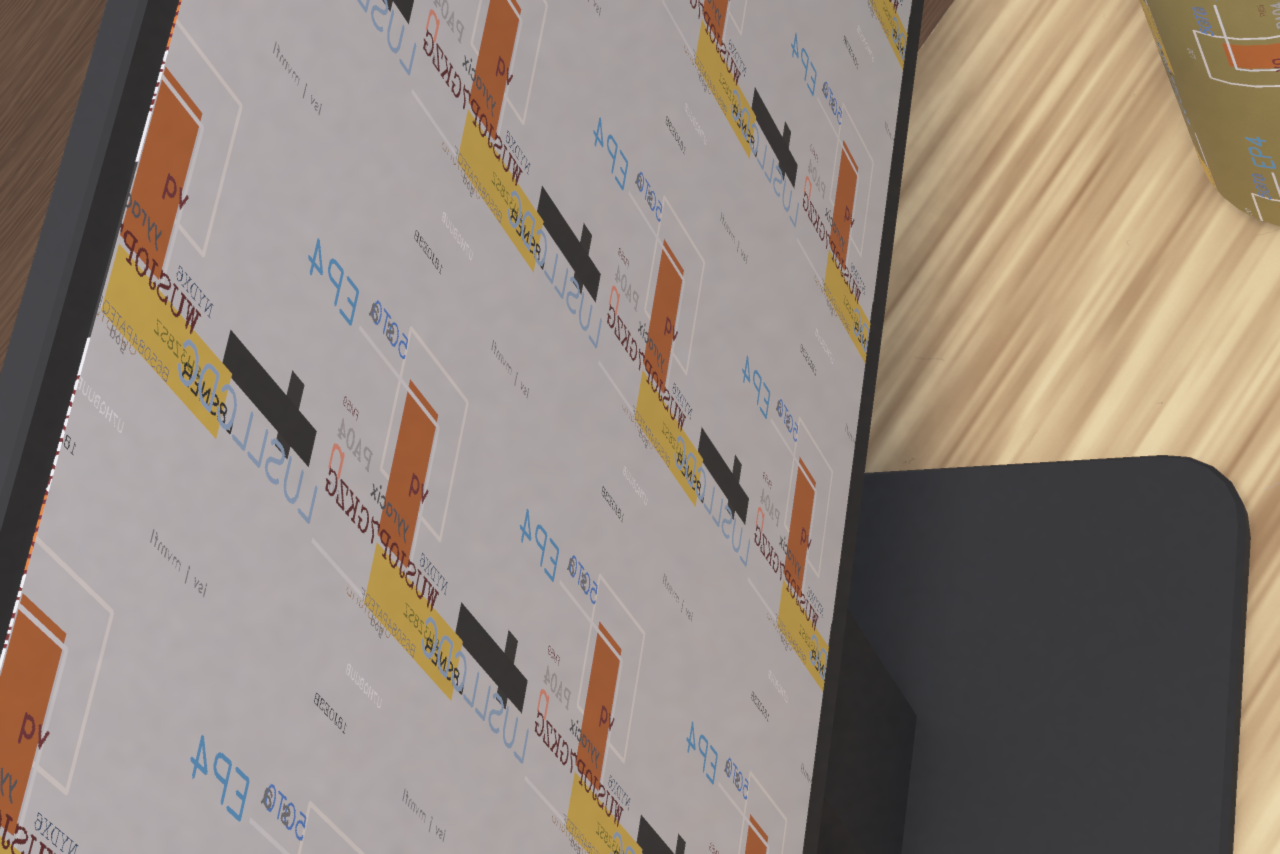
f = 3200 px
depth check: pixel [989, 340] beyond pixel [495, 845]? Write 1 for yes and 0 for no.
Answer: 1
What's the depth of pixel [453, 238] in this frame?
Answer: It's about 61.9 cm away.
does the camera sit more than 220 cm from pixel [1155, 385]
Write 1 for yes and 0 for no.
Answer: 0
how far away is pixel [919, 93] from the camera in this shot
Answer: 103.8 cm from the camera.
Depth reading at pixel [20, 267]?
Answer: Close to 210.1 cm.
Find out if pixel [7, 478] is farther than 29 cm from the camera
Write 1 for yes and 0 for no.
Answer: 1
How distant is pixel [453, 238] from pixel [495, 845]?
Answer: Around 11.8 cm, point to point.
